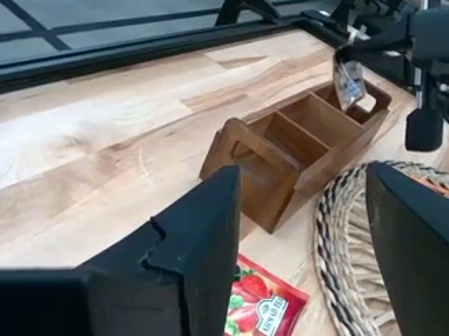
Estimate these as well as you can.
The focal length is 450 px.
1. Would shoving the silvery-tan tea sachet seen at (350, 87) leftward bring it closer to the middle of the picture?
Yes
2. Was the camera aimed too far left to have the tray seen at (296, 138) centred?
Yes
